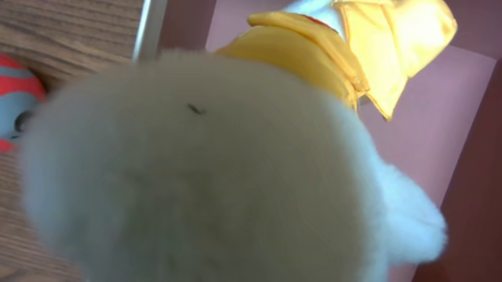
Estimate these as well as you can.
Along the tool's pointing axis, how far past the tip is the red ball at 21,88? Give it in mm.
58 mm
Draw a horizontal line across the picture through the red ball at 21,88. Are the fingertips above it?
no
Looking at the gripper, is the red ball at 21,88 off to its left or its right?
left
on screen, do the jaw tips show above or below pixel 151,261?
above
